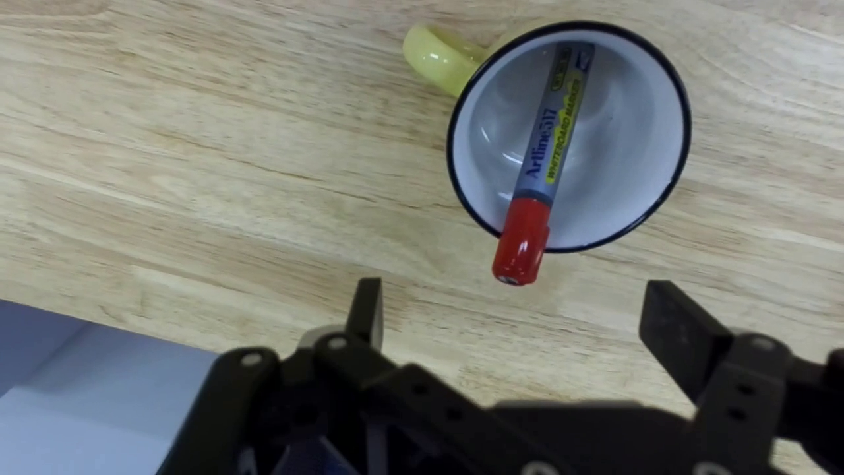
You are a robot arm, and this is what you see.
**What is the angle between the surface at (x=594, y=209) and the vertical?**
around 13°

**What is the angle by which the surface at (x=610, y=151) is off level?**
around 82°

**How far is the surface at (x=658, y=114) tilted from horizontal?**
around 80°

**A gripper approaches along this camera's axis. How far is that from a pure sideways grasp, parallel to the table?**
around 60°

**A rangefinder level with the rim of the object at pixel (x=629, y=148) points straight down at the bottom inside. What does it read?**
around 8.0 cm

